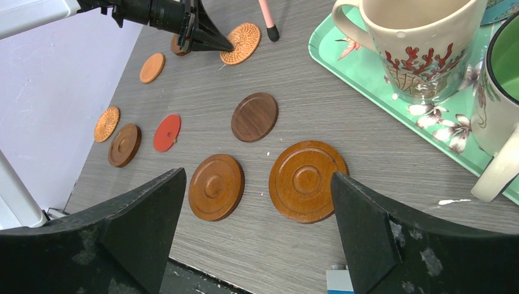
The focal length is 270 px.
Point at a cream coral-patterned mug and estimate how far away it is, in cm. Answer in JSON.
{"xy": [420, 33], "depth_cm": 19.9}
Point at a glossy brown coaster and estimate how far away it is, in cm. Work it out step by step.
Location: (307, 163)
Endpoints: (291, 219), (320, 142)
Size in the image = sqrt((320 - 291)**2 + (219 - 142)**2) = 82 px
True size ~ 10.7 cm
Distance = focal length * true size / size in the image = 270 * 10.7 / 82 = 35.2 cm
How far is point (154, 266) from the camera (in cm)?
10.9
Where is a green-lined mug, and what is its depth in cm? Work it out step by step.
Location: (494, 119)
Endpoints: (494, 35), (494, 197)
Size in the image = 197 - 35 = 162 px
True size ~ 11.8 cm
Distance = focal length * true size / size in the image = 270 * 11.8 / 162 = 19.7 cm
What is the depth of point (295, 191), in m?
0.350
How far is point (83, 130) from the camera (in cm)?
78.3
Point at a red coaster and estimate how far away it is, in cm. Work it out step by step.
Location: (168, 130)
Endpoints: (160, 151), (174, 114)
Size in the image = sqrt((174 - 160)**2 + (151 - 114)**2) = 40 px
True size ~ 8.5 cm
Distance = focal length * true size / size in the image = 270 * 8.5 / 40 = 57.4 cm
